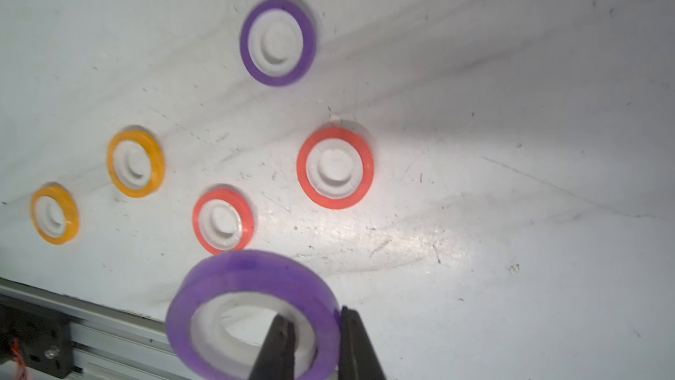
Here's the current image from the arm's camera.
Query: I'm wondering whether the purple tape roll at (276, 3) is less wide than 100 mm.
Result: Yes.
